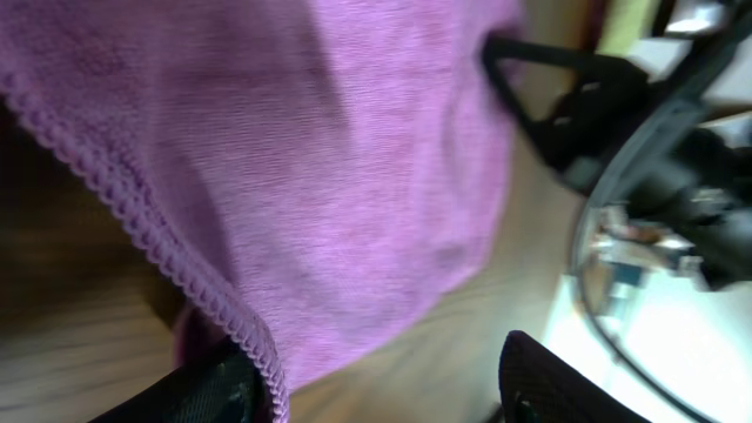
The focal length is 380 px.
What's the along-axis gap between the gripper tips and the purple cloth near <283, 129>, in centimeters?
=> 5.8
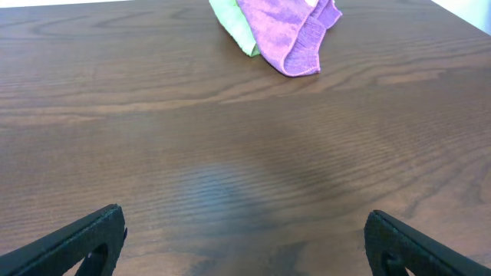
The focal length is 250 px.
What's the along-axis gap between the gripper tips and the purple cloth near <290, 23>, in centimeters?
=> 34.2
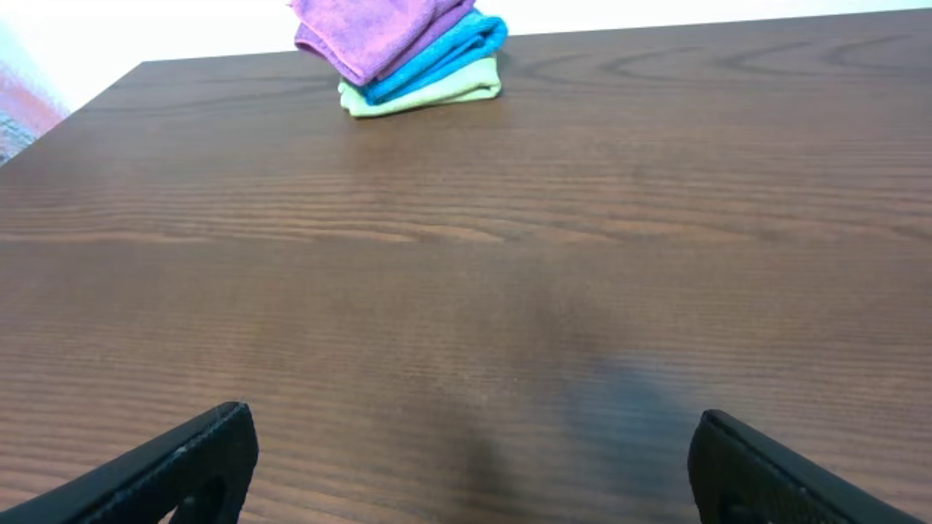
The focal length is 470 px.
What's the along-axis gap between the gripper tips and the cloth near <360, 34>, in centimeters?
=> 38.6
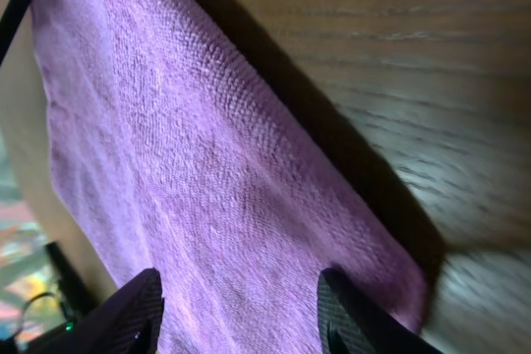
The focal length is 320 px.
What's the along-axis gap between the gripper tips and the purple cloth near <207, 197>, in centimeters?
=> 3.8
